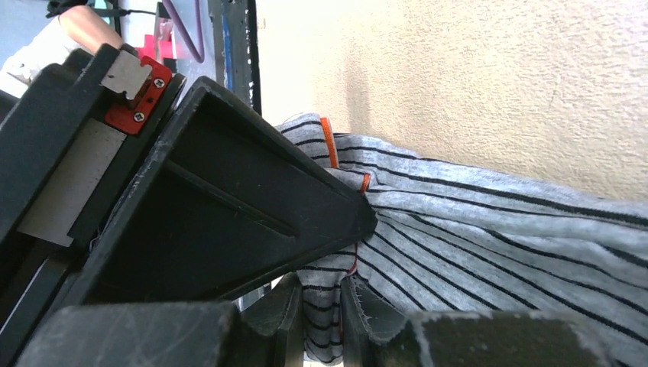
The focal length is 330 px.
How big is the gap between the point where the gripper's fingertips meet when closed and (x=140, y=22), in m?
2.647

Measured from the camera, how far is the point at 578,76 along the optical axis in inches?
2.76

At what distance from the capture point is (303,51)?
186mm

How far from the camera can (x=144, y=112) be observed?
8.0 centimetres

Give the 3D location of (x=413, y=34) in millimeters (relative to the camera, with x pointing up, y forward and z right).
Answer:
(52, 111, 28)

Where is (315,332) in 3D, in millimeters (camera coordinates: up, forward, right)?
(-54, 123, -5)

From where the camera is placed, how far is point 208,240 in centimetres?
9.9

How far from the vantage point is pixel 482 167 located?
9.1cm

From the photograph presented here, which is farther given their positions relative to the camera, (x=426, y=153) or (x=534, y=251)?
(x=426, y=153)

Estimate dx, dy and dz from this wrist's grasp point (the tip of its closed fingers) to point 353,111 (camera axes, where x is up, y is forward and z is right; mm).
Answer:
(70, 2, 13)

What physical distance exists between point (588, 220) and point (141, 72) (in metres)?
0.104

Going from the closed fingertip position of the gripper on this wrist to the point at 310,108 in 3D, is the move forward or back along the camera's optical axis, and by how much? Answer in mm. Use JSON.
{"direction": "forward", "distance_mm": 39}

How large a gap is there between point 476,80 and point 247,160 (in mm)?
71

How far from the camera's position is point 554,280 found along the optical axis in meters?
0.075

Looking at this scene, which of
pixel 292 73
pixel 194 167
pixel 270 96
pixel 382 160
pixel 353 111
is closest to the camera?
pixel 194 167

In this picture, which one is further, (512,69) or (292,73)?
(292,73)

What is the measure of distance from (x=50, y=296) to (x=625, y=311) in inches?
4.73

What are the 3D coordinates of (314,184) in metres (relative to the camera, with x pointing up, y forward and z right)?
(0.001, 0.114, -0.005)

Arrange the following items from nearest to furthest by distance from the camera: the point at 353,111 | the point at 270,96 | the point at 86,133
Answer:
the point at 86,133, the point at 353,111, the point at 270,96

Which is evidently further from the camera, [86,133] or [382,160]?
[382,160]

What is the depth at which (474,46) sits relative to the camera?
0.091m

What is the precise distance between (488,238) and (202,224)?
80 mm

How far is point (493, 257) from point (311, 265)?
6.3 centimetres

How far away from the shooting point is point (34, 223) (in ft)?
0.228

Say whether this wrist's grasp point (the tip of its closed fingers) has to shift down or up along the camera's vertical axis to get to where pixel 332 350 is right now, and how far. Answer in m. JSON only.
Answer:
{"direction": "down", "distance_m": 0.025}

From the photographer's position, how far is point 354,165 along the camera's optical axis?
0.128 m

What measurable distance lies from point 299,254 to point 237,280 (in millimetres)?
22
